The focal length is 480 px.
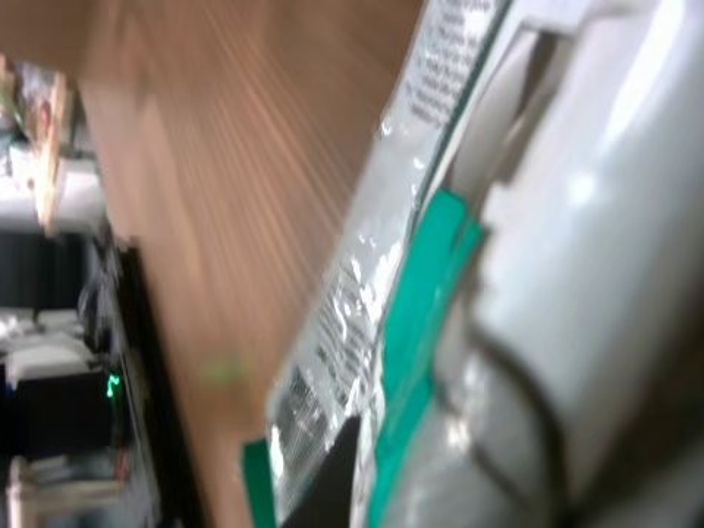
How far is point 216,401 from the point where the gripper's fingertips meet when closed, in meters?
0.214

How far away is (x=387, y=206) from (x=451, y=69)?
4.6 cm

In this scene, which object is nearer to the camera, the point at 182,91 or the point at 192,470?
the point at 192,470

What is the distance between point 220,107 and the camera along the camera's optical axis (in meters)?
0.289

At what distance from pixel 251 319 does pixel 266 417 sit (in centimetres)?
5.0

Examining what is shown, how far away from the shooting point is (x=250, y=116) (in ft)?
0.839

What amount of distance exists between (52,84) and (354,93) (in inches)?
72.99

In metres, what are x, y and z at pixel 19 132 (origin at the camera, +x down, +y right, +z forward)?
(-0.506, -1.273, 1.909)

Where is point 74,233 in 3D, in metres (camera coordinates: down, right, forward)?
(-0.142, -1.301, 2.321)

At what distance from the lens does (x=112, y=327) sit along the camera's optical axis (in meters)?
0.372

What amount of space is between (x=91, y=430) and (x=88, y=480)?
0.097ft

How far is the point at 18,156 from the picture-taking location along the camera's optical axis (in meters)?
1.972

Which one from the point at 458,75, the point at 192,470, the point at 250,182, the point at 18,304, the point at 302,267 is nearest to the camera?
the point at 458,75

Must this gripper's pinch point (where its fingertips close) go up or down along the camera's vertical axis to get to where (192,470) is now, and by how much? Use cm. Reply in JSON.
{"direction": "down", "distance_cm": 9.5}

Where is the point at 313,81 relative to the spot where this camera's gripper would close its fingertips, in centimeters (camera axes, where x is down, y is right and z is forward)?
(-11.3, -2.3, 11.2)

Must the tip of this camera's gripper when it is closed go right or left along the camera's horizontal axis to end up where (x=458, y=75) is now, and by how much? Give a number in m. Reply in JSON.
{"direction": "right", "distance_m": 0.024}

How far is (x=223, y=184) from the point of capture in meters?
0.283

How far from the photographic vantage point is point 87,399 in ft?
1.032

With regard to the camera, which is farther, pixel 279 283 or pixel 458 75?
pixel 279 283

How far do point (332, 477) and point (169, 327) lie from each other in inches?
12.57

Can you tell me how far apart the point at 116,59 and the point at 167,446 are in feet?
1.360

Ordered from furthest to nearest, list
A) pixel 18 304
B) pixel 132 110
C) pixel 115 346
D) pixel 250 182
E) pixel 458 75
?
pixel 18 304, pixel 132 110, pixel 115 346, pixel 250 182, pixel 458 75

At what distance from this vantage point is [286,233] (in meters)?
0.222

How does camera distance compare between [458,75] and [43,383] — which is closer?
[458,75]

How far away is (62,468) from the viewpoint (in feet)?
0.958

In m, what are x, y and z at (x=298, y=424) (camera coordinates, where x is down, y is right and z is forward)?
(0.070, -0.023, 0.210)

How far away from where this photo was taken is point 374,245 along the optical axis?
0.536 ft
